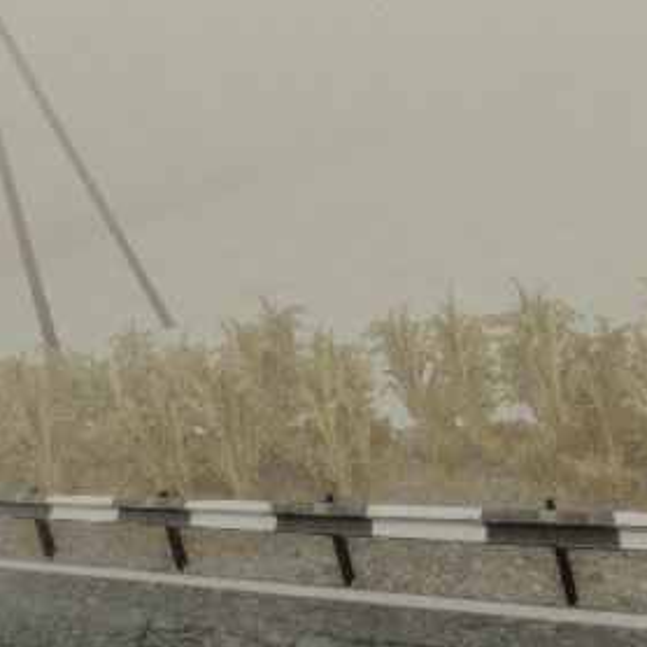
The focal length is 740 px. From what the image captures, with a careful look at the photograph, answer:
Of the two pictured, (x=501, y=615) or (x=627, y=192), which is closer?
(x=501, y=615)

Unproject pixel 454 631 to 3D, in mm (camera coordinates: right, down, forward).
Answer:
(990, 2397, 6827)

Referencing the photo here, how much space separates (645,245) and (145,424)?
535 inches

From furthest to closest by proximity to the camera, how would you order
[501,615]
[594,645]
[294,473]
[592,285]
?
[592,285], [294,473], [501,615], [594,645]

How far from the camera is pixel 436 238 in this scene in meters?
24.7

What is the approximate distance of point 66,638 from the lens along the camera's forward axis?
7661mm

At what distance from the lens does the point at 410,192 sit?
114ft

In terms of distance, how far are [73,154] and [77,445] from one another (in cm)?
791

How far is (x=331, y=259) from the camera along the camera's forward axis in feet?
83.3

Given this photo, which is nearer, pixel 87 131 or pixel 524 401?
pixel 524 401

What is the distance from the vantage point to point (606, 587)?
721cm

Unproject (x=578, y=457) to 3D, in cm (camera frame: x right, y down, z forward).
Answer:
(276, 137, 925)

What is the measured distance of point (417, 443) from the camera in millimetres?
10185

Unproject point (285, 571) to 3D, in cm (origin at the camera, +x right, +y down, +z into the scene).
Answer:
(-47, 246, 832)

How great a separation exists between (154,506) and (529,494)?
13.0 feet

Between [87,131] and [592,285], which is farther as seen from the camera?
[87,131]

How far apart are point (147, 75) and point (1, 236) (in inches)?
836

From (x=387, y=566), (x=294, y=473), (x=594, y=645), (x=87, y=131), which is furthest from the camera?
(x=87, y=131)

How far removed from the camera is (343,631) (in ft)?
23.2

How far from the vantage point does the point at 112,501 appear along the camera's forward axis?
8455 mm
